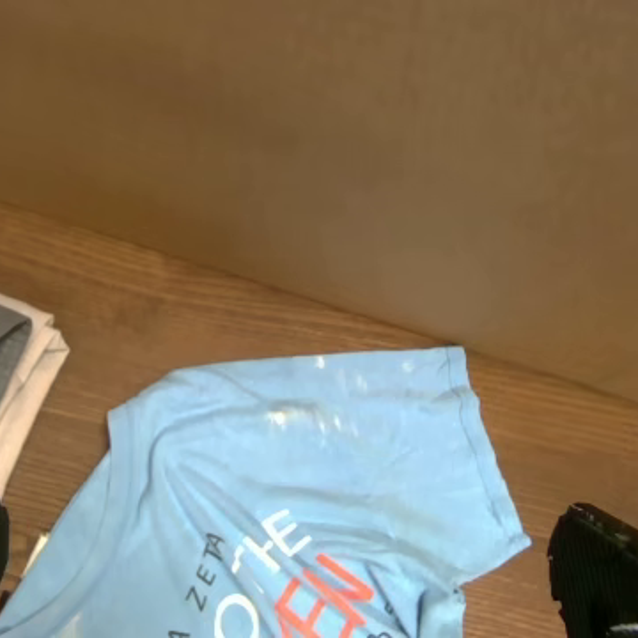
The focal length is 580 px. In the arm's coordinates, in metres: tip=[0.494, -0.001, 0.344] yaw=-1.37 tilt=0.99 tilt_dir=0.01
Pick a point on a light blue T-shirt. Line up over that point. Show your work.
Light blue T-shirt: at (291, 507)
Spot straight below the gripper: (136, 606)
Gap right in the image ≈ 0.109 m
Gap up in the image ≈ 0.073 m
Image right, in the arm's axes = (cos(yaw), sin(yaw)) = (cos(-1.37), sin(-1.37)) = (0.199, -0.980)
Image up, in the arm's axes = (-sin(yaw), cos(yaw)) = (0.980, 0.199)
Move = gap right * image right + gap up * image up = 0.109 * (0.199, -0.980) + 0.073 * (0.980, 0.199) = (0.093, -0.092) m
Goal = tip + move = (0.494, -0.001) + (0.093, -0.092) = (0.587, -0.093) m
Length of the move = sqrt(0.093^2 + (-0.092)^2) = 0.131 m
Lined up before moving (within 0.02 m)? 0.131 >= 0.02, so no
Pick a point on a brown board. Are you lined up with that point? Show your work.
Brown board: at (532, 176)
Spot straight below the gripper: (136, 606)
Gap right in the image ≈ 0.190 m
Gap up in the image ≈ 0.231 m
Image right, in the arm's axes = (cos(yaw), sin(yaw)) = (cos(-1.37), sin(-1.37)) = (0.199, -0.980)
Image up, in the arm's axes = (-sin(yaw), cos(yaw)) = (0.980, 0.199)
Move = gap right * image right + gap up * image up = 0.190 * (0.199, -0.980) + 0.231 * (0.980, 0.199) = (0.264, -0.140) m
Goal = tip + move = (0.494, -0.001) + (0.264, -0.140) = (0.758, -0.141) m
Length of the move = sqrt(0.264^2 + (-0.140)^2) = 0.299 m
Lined up (within 0.02 m)? 0.299 >= 0.02, so no
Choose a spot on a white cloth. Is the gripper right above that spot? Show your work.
White cloth: at (46, 351)
Spot straight below the gripper: (136, 606)
Gap right in the image ≈ -0.089 m
Gap up in the image ≈ 0.169 m
Image right, in the arm's axes = (cos(yaw), sin(yaw)) = (cos(-1.37), sin(-1.37)) = (0.199, -0.980)
Image up, in the arm's axes = (-sin(yaw), cos(yaw)) = (0.980, 0.199)
Move = gap right * image right + gap up * image up = -0.089 * (0.199, -0.980) + 0.169 * (0.980, 0.199) = (0.148, 0.121) m
Goal = tip + move = (0.494, -0.001) + (0.148, 0.121) = (0.642, 0.120) m
Length of the move = sqrt(0.148^2 + 0.121^2) = 0.191 m
Lined up (within 0.02 m)? 0.191 >= 0.02, so no
